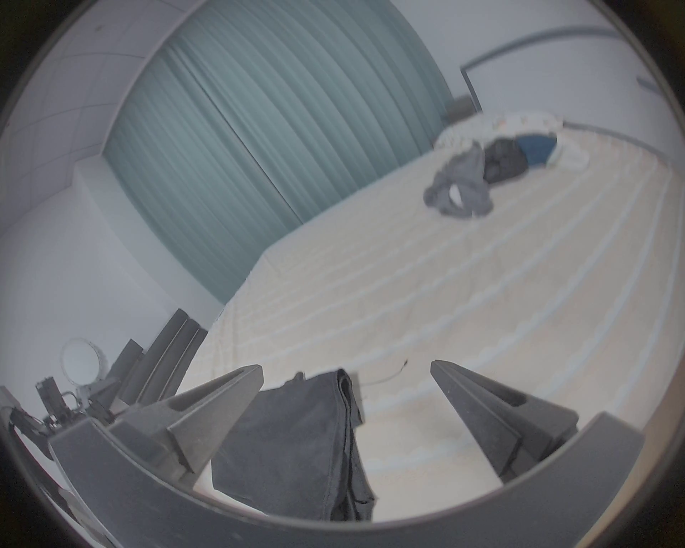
The surface at <374, 401> is at a depth of 8.7 in.
From where the picture was taken, the surface at <351, 145> is about 50.6 in away.
The distance between the camera and the surface at <406, 304> comes out to 12.3 in.
Along the camera's viewing axis, the surface at <382, 427> is 7.4 in out.
